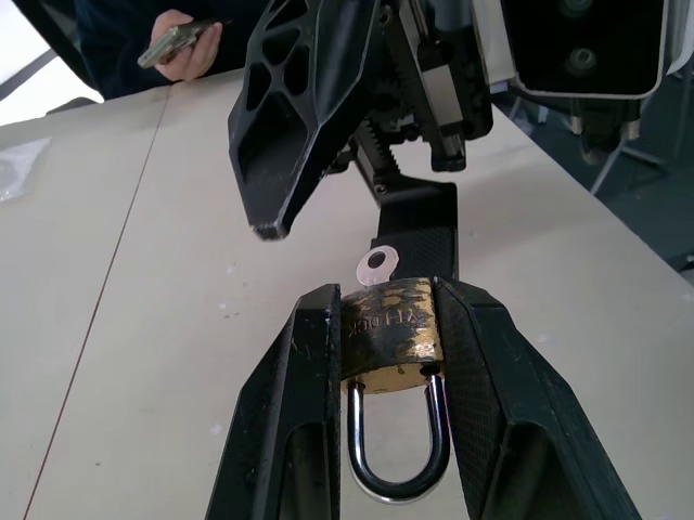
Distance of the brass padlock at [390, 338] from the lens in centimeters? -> 8.8 cm
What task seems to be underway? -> Handling a padlock and key, perhaps to unlock it
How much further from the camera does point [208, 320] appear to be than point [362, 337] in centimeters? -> 19.7 cm
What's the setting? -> An indoor workspace with a pale tabletop, with a person holding a phone nearby.
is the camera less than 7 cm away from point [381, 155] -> no
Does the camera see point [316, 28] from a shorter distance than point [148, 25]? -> yes
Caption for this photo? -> A worn brass padlock is held between black gripper fingers while another gripper reaches toward its key.
